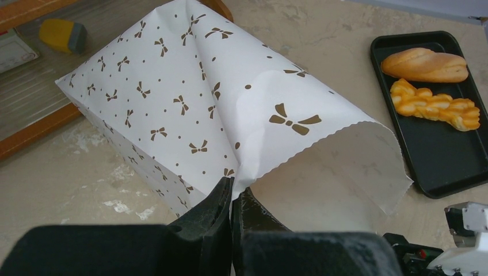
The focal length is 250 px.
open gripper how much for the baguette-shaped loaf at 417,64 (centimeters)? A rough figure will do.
6 cm
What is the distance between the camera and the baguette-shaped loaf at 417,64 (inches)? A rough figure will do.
19 in
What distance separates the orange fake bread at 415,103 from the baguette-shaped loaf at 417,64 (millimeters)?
76 mm
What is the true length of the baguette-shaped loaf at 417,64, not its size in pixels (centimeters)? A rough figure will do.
18 cm
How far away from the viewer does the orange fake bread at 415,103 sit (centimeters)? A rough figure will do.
49 cm
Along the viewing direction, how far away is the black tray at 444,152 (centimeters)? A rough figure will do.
52 cm
